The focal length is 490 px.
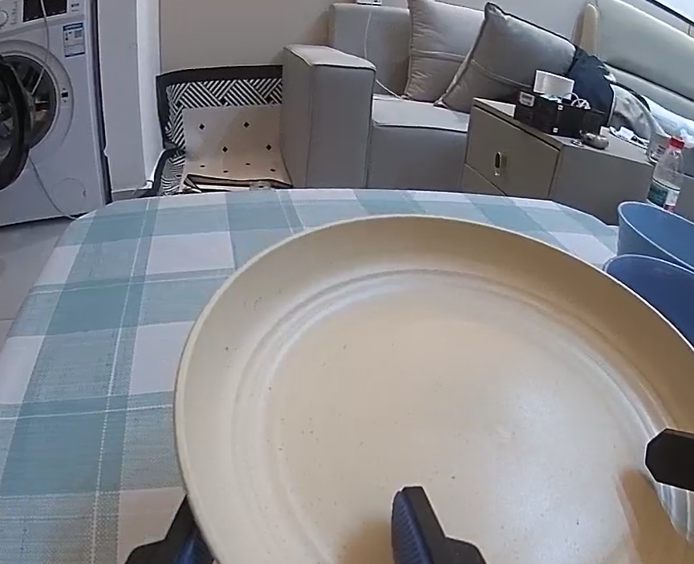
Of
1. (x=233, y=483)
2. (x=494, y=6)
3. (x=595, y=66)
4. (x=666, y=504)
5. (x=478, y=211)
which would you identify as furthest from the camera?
(x=595, y=66)

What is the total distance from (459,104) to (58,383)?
1753 millimetres

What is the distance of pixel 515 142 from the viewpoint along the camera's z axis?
1.064 metres

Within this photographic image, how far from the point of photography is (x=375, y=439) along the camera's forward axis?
0.143m

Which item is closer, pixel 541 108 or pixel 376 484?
pixel 376 484

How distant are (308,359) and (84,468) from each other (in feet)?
0.519

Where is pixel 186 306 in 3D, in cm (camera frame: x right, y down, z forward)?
(-12.2, 1.7, 36.1)

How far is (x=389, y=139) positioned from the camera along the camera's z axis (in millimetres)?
1447

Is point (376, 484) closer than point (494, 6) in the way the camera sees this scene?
Yes

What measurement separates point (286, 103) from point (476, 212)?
1425 mm

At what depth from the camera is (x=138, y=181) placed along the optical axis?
5.253 ft

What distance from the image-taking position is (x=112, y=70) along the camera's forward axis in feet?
4.490

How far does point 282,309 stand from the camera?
0.171 meters

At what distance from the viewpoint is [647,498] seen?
0.138 meters

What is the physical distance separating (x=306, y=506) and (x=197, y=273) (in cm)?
31.7

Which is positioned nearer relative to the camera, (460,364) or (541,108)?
(460,364)

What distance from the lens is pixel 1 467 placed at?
211mm

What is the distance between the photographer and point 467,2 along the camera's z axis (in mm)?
1958

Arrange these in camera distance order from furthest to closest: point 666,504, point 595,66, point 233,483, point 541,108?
point 595,66 → point 541,108 → point 666,504 → point 233,483

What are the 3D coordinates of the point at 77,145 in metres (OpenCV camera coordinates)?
(-0.869, -0.490, 1.420)

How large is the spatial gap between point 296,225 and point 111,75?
1287 mm

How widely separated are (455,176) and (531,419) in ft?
4.734

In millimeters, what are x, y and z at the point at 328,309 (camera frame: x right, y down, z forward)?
(-7, 10, 181)
